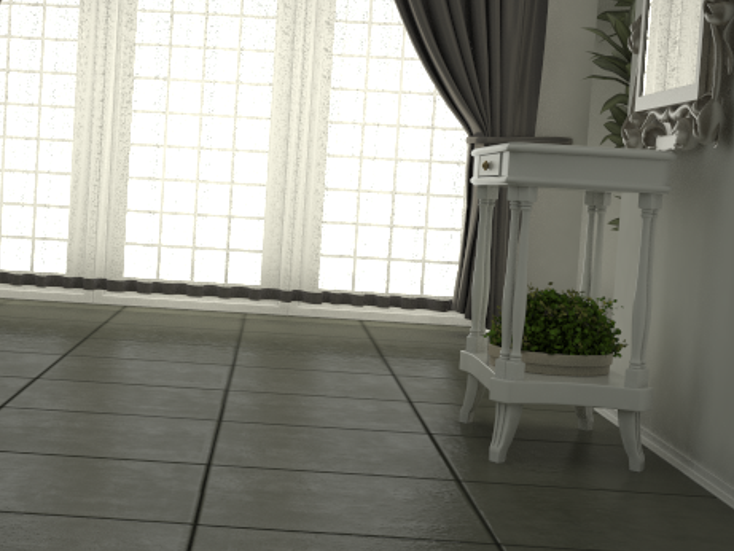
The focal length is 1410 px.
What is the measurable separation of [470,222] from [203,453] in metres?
3.42

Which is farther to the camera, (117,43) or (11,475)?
(117,43)

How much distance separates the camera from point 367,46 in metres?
6.83

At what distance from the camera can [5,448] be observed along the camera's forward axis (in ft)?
10.8

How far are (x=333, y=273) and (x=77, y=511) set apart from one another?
4.20 meters

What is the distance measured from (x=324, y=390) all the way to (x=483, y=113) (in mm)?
2378

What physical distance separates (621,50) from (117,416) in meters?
3.59

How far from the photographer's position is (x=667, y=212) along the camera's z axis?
4.03 meters

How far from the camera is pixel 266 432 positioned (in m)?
3.78

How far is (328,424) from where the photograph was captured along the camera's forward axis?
3.98 m

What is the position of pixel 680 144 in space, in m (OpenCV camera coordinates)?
(0.80, -0.34, 3.73)

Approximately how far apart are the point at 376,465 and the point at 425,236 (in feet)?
11.7

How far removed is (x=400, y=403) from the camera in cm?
446

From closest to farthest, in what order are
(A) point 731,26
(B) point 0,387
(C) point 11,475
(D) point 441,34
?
(C) point 11,475 < (A) point 731,26 < (B) point 0,387 < (D) point 441,34

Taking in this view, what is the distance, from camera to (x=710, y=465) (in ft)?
11.6

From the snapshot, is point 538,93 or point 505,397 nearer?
point 505,397

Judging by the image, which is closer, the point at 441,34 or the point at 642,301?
the point at 642,301

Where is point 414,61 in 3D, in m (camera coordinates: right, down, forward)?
(0.23, -1.03, 6.80)

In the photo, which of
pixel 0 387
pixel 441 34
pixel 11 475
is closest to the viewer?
pixel 11 475

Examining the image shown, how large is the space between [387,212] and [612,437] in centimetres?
291

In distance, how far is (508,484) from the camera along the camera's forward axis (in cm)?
333

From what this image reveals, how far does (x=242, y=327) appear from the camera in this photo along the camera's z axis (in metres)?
6.47

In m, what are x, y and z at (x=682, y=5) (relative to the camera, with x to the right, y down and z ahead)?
(0.82, -0.71, 3.78)
